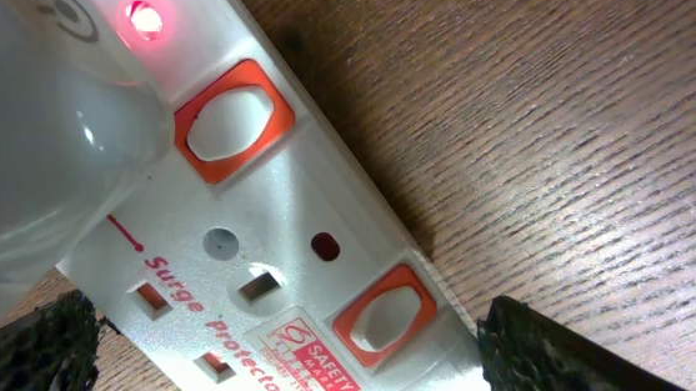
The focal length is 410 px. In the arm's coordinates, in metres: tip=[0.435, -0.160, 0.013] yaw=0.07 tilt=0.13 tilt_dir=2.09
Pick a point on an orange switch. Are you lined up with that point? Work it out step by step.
Orange switch: pixel (377, 324)
Where the gripper would land: (291, 313)
Error right in the picture: about 0.019 m
Error up in the picture: about 0.002 m
Picture right, in the arm's axes = (cos(yaw), sin(yaw)) = (cos(0.07), sin(0.07)) = (0.998, 0.070)
Picture up, in the arm's axes = (-sin(yaw), cos(yaw)) = (-0.070, 0.998)
Move = error right * picture right + error up * picture up = 0.019 * (0.998, 0.070) + 0.002 * (-0.070, 0.998) = (0.019, 0.003) m
New position = tip + move = (0.435, -0.160) + (0.019, 0.003) = (0.454, -0.157) m
Length of the move = sqrt(0.019^2 + 0.003^2) = 0.019 m
Lined up (within 0.02 m)? 0.019 < 0.02, so yes
